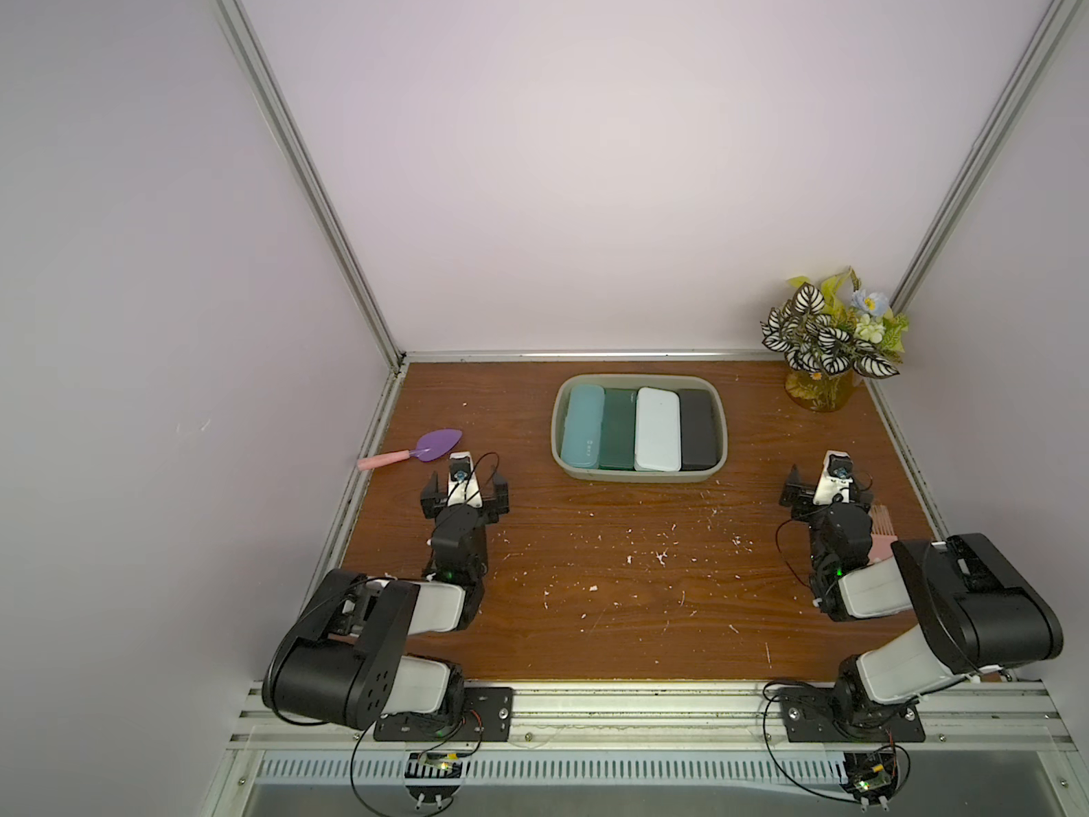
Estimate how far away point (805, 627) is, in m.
0.84
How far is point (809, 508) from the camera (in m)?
0.83
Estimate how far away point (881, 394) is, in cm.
121.7
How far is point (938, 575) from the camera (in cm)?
49.5
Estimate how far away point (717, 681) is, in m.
0.78
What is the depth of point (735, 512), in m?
0.97
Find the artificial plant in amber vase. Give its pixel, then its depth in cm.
(829, 333), 88.8 cm
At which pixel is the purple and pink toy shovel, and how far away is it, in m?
(435, 443), 1.078 m
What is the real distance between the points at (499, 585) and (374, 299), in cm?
69.6
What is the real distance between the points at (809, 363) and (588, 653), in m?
0.64
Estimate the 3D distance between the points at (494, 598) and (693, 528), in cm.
38.5
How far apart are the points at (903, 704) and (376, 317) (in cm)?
118.1
